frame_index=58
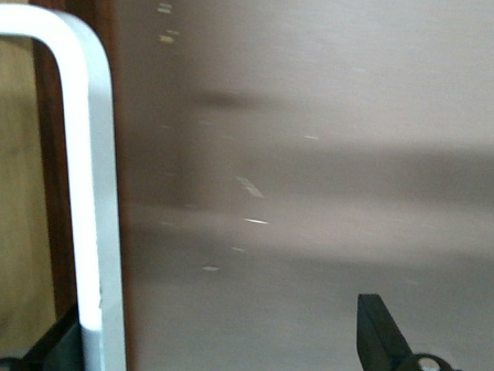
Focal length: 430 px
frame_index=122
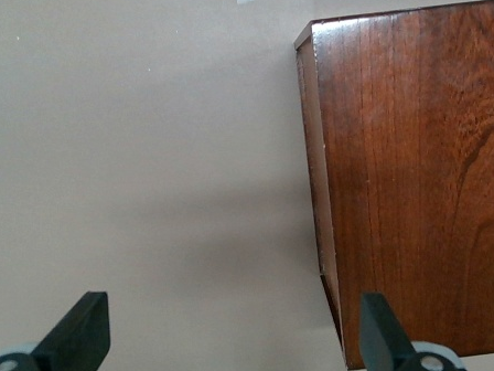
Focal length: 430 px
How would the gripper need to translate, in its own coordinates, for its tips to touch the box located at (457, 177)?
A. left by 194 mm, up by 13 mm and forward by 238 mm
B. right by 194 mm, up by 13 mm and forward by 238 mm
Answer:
B
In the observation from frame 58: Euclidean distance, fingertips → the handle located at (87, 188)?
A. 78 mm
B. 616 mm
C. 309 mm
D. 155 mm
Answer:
A
